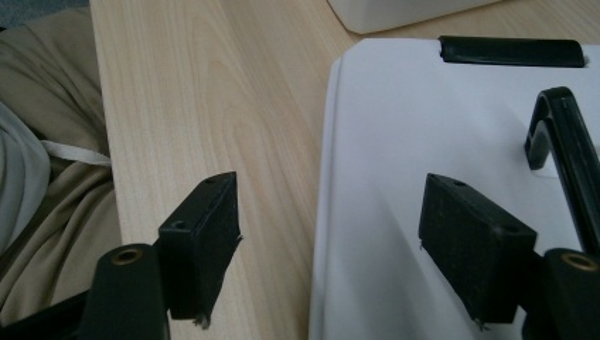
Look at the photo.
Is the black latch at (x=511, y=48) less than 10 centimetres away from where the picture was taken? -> no
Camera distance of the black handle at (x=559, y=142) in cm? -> around 8.2 centimetres
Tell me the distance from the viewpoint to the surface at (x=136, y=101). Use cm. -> around 18.5 centimetres
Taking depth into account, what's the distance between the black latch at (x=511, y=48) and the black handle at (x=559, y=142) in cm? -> around 9.7 centimetres
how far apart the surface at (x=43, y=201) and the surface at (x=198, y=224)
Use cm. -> around 25.9 centimetres
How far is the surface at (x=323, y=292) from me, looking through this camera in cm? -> around 11.8 centimetres
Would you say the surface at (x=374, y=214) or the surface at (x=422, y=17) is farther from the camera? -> the surface at (x=422, y=17)
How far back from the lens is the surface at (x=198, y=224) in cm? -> around 7.0 centimetres
